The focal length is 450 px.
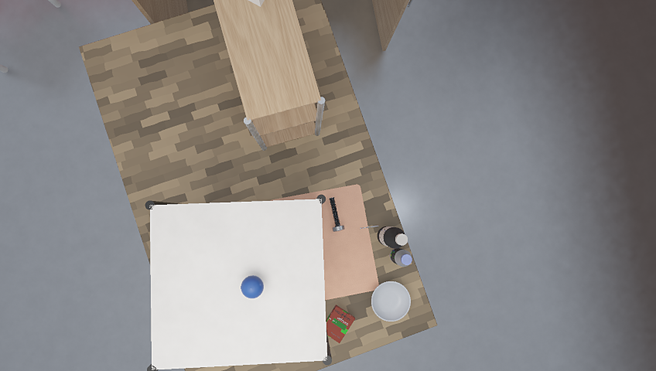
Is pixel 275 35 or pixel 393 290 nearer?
pixel 275 35

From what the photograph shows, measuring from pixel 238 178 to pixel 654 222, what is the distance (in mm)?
1967

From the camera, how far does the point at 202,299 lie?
86.0cm

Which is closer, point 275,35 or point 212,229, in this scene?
point 212,229

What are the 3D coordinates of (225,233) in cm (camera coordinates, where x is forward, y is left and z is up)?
(87.1, 19.7, -9.2)

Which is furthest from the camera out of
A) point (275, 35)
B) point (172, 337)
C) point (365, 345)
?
point (365, 345)

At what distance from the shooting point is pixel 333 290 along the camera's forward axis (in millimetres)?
1393

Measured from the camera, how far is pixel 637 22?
2199 millimetres

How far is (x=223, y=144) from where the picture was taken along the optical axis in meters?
1.41

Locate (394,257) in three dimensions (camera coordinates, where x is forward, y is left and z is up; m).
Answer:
(1.336, -0.196, -0.214)

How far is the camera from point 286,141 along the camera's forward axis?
141.9 centimetres

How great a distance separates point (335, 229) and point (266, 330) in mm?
549

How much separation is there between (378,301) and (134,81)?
3.354 feet

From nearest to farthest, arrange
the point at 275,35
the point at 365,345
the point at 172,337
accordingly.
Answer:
the point at 172,337, the point at 275,35, the point at 365,345

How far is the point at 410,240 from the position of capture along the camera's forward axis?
2.07 meters

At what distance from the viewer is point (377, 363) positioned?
202.7cm

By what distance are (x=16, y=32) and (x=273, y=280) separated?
77.64 inches

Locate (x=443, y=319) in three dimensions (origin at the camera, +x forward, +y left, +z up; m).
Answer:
(2.055, -0.526, -0.610)

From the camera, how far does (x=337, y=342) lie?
1.36m

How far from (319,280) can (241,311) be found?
0.519 feet

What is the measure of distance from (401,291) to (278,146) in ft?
1.94

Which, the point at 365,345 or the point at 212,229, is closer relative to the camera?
the point at 212,229

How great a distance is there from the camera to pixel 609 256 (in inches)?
83.14
